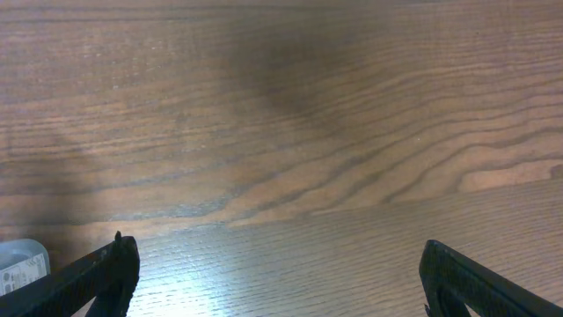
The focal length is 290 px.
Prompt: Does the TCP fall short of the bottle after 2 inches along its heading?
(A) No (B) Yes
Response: B

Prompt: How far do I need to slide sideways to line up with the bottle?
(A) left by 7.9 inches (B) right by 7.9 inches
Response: A

